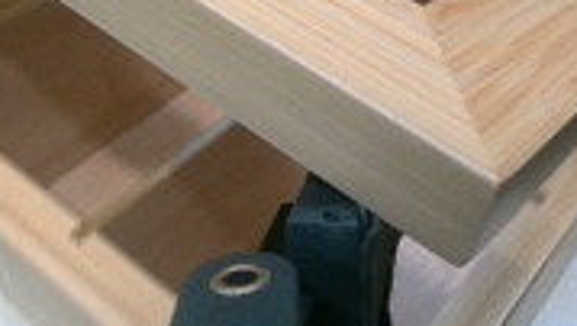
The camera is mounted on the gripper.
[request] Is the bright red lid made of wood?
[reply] It looks like wood, but it's light tan, not red.
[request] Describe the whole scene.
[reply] A pale wooden box fills most of the view, with its lid raised at an angle so that part of the inside can be seen. The inside is brownish and has a thin divider across it. At the bottom are dark gripper parts, one with a metal-rimmed hole, reaching up to the underside of the lid.
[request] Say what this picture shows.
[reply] A light wooden box is partly open, with its lid tilted up above dark gripper parts.
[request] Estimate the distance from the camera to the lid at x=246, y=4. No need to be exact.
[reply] 0.09 meters.
